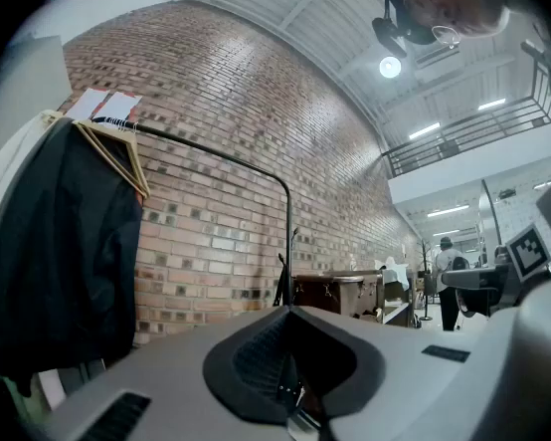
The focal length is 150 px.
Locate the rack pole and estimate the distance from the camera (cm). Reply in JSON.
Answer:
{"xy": [288, 236], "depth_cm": 70.8}

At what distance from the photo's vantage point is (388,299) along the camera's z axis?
97.9 centimetres

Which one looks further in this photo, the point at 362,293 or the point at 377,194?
the point at 377,194

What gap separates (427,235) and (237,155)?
22.567 feet

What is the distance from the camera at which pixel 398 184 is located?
9.548 feet

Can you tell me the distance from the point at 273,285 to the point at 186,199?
667mm

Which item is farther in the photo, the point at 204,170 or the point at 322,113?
the point at 322,113

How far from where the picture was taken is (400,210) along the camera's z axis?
10.397 feet

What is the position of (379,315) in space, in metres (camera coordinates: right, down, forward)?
(0.506, 0.465, 0.557)

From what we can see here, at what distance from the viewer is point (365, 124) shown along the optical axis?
3.35 m

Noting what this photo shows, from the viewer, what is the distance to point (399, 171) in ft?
10.68

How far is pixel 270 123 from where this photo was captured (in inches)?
46.21

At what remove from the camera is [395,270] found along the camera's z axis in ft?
2.59

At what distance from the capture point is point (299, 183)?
118.8cm

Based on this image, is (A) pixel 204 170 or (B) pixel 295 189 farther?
(B) pixel 295 189

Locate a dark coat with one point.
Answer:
(62,257)

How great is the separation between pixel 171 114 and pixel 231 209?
0.71 m

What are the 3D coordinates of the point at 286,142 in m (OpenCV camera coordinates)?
(0.090, -0.672, 1.228)

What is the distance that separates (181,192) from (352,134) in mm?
2866
